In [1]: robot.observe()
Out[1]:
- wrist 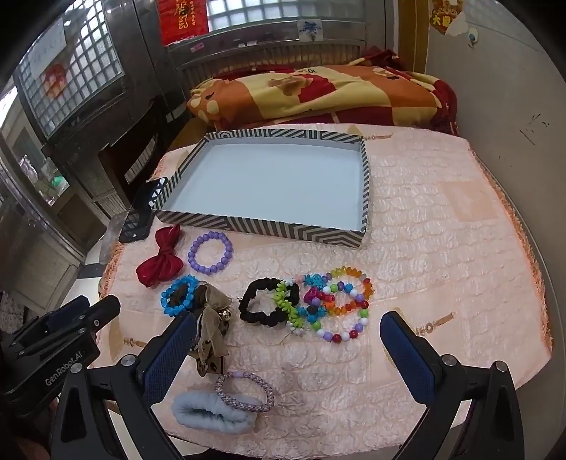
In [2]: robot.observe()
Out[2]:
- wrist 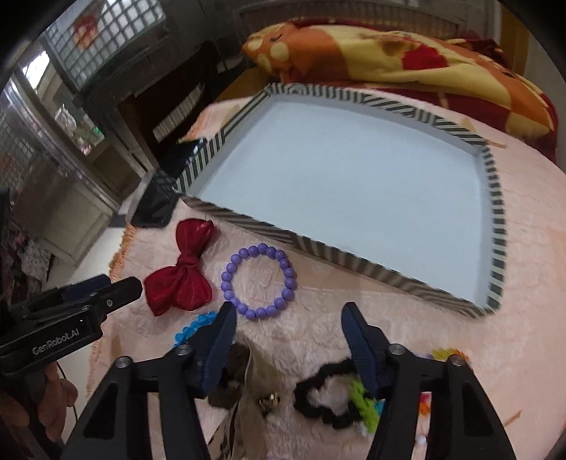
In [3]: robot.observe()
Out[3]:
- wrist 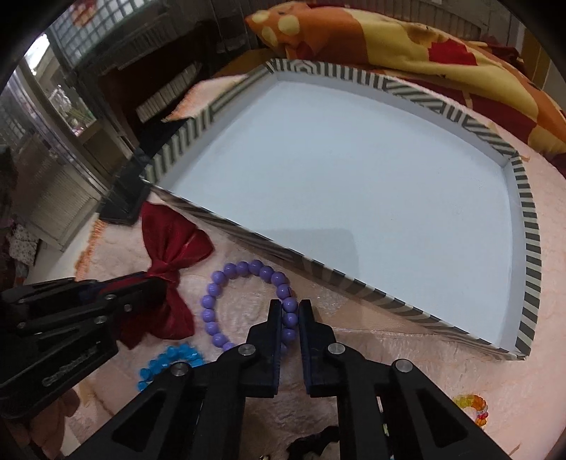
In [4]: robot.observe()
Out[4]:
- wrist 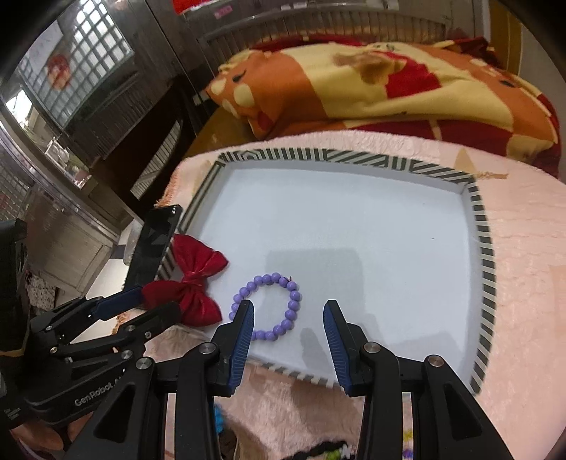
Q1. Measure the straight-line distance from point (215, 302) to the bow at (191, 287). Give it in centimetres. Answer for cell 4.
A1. 3.0 cm

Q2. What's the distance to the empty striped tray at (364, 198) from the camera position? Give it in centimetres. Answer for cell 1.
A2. Around 28.3 cm.

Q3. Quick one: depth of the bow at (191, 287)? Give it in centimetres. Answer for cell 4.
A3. 20.8 cm from the camera.

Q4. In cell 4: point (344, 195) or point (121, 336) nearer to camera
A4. Pretty sure it's point (121, 336).

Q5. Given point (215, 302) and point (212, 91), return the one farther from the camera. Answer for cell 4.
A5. It's point (212, 91).

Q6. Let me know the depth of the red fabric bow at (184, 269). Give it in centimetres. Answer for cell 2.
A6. Around 19.5 cm.

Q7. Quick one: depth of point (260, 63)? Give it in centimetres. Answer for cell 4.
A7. I'd say 24.4 cm.

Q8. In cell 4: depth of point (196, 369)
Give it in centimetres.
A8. Maybe 6.4 cm.

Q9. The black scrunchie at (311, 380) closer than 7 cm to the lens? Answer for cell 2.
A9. no

